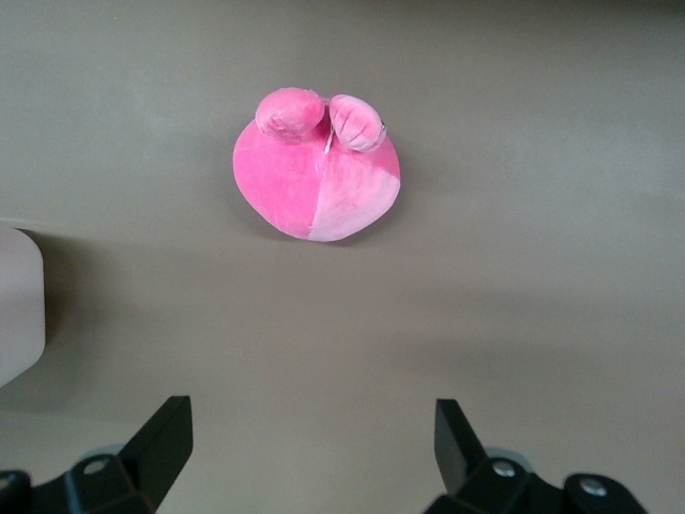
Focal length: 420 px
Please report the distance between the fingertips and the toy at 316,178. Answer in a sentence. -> The toy at 316,178 sits 0.264 m from the gripper's fingertips.
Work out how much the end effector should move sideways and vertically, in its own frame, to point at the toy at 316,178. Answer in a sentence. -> The in-plane displacement from the gripper axis to the toy at 316,178 amounts to 0.014 m to the left and 0.108 m up.
